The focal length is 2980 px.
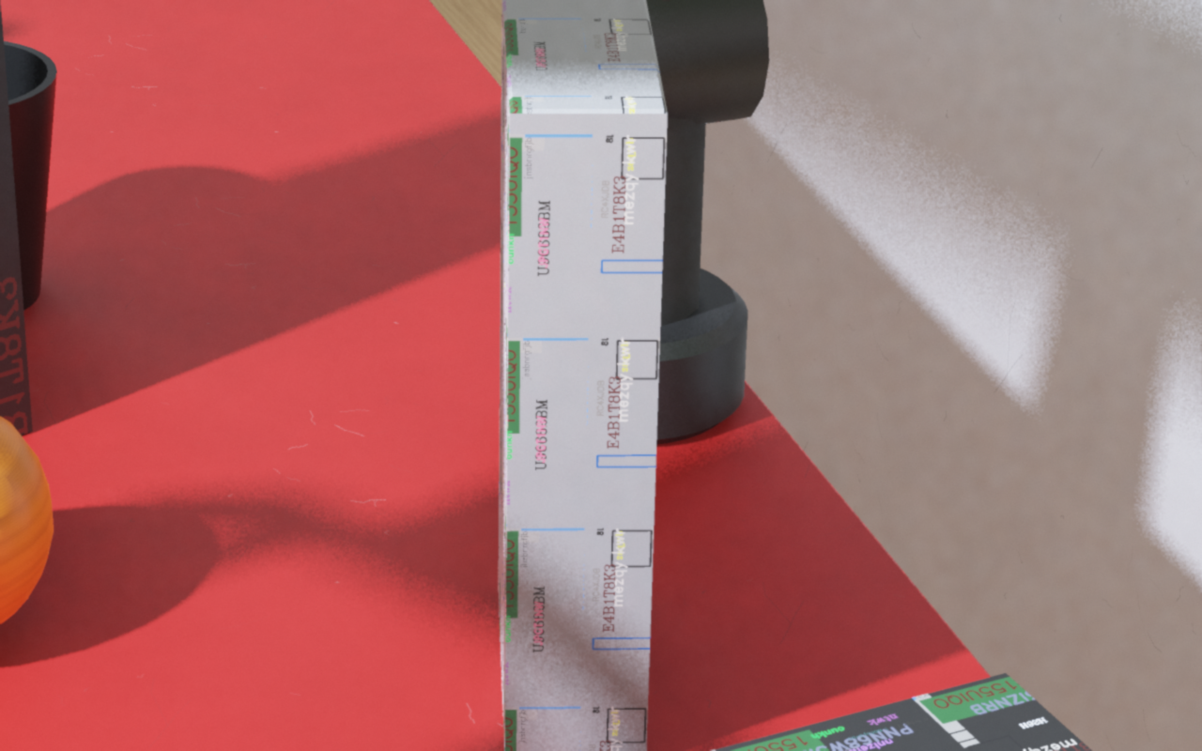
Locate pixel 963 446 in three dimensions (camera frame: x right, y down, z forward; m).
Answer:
(0.205, 0.040, 1.678)

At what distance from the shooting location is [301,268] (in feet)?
3.395

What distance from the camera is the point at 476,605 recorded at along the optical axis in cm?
83.6

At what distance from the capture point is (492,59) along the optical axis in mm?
3010

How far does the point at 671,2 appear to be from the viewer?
87.3 centimetres

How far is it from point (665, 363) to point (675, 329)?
15 millimetres

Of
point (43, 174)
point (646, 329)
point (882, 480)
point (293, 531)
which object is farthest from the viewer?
point (882, 480)

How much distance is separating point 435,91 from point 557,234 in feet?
1.631

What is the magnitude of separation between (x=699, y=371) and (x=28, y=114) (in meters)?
0.235

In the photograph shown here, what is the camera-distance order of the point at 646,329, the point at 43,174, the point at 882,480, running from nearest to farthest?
1. the point at 646,329
2. the point at 43,174
3. the point at 882,480

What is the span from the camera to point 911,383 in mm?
1738

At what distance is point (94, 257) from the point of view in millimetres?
1039

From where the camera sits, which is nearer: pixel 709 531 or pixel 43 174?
pixel 709 531

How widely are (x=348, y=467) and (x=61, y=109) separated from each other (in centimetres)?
31.7

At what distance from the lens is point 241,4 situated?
4.175 feet

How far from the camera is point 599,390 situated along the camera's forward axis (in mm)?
718

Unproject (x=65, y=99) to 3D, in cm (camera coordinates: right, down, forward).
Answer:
(-21.1, -10.8, 117.0)

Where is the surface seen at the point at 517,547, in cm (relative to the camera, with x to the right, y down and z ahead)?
(-2.1, 4.3, 73.7)

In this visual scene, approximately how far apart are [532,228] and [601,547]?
0.088 metres

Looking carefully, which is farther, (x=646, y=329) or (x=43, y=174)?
(x=43, y=174)

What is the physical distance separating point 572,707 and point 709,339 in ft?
0.616

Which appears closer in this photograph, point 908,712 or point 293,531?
point 908,712

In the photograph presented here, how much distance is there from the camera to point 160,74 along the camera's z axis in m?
1.197
